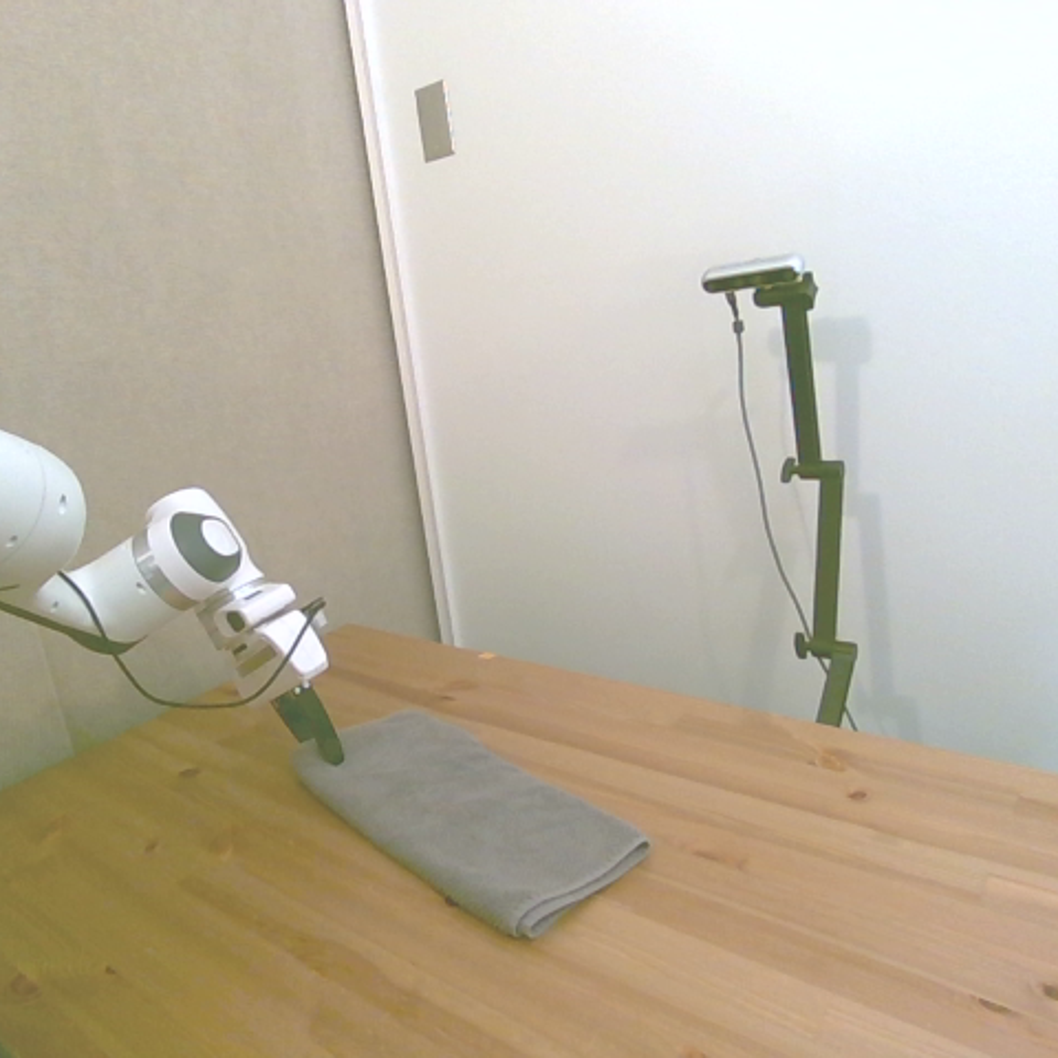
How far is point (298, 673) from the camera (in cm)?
91.0
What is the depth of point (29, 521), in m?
0.653
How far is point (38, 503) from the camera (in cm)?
65.5
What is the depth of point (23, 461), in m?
0.646
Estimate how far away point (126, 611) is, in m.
0.874
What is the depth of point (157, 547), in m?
0.866
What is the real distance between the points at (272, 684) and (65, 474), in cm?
37.1
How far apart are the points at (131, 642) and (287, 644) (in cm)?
16.1
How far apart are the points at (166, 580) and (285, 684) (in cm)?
17.5
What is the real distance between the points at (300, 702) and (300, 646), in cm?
7.9
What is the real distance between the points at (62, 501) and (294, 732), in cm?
43.6
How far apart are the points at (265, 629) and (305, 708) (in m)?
0.107
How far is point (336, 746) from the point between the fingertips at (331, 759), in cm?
3.3
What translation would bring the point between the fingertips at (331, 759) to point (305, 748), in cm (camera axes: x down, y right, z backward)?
-1.0, -3.2, -1.2
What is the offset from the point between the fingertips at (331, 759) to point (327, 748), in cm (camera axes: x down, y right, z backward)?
-2.0, 0.0, 3.1
